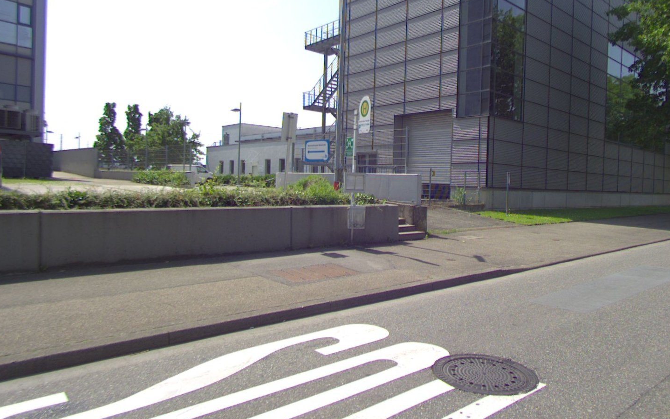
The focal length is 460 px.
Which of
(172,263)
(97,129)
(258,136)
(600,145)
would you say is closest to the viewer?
(172,263)

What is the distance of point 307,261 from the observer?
27.0ft

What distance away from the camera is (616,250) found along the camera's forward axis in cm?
1146

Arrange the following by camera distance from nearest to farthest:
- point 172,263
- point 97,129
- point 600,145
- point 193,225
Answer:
point 172,263 < point 193,225 < point 600,145 < point 97,129

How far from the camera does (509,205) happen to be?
19089mm

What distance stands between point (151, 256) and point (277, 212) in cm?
246

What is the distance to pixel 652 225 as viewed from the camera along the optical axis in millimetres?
17265

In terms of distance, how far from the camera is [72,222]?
271 inches

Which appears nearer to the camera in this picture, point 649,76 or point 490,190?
point 490,190

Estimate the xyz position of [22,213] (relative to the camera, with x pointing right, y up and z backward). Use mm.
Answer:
(-4259, -45, -6462)

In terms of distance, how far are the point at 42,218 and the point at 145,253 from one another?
1.50 meters

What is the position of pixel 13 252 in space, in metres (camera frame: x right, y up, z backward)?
(-4.33, -0.55, -6.42)

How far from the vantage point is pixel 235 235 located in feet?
27.9

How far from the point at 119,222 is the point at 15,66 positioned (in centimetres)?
2654

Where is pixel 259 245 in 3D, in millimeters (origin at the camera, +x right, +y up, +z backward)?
(-1422, -651, -8823)

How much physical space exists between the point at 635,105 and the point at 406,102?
1457 centimetres

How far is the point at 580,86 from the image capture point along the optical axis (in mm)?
27200

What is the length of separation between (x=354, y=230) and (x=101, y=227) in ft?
16.9

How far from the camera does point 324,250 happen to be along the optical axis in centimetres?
930

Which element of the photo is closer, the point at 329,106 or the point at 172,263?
the point at 172,263

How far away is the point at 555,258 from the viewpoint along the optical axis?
9.82 meters

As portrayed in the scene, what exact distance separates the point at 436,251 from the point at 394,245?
0.95 meters

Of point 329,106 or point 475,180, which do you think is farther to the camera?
point 329,106
